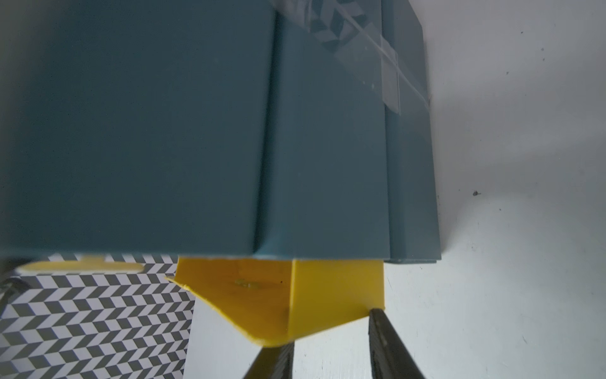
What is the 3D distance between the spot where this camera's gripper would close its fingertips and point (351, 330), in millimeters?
137

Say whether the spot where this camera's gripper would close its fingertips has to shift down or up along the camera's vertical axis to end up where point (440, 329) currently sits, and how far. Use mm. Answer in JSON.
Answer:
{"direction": "down", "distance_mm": 41}

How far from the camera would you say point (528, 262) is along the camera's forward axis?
0.130 metres

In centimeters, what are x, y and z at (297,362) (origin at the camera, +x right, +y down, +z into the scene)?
(-1.8, 18.3, 24.9)

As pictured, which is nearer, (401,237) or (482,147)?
(401,237)

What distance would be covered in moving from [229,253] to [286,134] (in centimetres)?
3.9

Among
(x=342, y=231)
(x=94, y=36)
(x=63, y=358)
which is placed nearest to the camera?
(x=94, y=36)

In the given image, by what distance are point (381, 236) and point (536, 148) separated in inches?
5.05

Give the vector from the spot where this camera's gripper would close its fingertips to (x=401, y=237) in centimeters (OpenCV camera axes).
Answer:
(4.3, -3.0, 1.9)

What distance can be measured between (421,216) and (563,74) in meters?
0.126

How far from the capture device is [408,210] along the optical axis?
122 millimetres

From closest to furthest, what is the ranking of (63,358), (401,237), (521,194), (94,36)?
(94,36)
(401,237)
(521,194)
(63,358)

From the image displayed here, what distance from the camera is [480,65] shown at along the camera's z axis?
0.559 ft

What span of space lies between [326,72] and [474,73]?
159 mm

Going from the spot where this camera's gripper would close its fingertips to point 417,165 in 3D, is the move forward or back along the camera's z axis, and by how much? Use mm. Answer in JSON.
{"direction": "forward", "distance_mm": 46}

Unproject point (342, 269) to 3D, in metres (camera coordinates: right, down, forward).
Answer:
(0.012, 0.028, 0.085)

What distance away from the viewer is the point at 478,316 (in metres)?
0.143

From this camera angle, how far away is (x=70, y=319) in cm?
46.8

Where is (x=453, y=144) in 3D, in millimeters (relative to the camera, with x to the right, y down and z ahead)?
(113, -39, 172)

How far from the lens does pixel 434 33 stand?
0.202 m

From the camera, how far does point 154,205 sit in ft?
0.162

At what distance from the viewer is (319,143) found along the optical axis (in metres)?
0.078

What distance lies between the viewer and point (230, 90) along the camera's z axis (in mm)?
64

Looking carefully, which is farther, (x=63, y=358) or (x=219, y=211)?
(x=63, y=358)

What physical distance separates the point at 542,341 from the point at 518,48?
0.183 metres

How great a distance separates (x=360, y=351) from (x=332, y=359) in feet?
0.128
